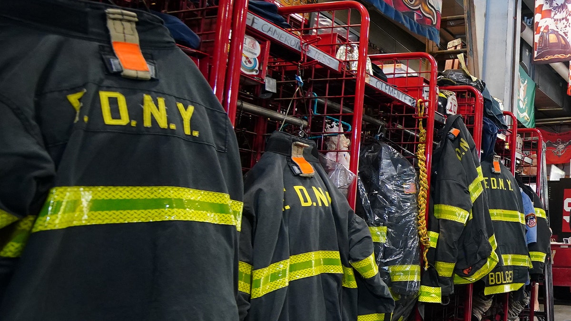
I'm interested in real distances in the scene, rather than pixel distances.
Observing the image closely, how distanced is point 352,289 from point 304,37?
1.45 meters

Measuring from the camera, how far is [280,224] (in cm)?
186

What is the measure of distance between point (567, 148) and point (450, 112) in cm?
1144

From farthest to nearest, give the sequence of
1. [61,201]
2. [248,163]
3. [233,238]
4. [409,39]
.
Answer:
[409,39]
[248,163]
[233,238]
[61,201]

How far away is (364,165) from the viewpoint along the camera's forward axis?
10.2 ft

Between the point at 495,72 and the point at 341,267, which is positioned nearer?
the point at 341,267

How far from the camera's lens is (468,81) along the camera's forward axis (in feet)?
15.0

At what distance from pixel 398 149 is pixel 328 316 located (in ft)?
6.12

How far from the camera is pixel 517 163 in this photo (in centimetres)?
613

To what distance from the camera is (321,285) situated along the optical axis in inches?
81.0

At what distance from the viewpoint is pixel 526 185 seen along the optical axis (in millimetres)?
5625

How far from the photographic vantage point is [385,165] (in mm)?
3039

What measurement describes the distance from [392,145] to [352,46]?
3.70 ft

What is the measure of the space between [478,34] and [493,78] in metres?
0.76

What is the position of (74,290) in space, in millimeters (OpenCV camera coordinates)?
(-426, 263, 1024)

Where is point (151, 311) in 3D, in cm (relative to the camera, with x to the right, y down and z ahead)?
(-29, 33, 111)

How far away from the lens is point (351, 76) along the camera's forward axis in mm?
2637

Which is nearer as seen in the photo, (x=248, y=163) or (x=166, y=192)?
(x=166, y=192)

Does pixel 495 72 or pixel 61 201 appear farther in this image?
pixel 495 72

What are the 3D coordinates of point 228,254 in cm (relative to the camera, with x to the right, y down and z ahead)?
(-14, 23, 127)

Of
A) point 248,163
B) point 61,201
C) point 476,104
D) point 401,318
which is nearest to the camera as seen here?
point 61,201

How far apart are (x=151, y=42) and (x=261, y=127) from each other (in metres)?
1.25

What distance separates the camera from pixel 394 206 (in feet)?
9.85
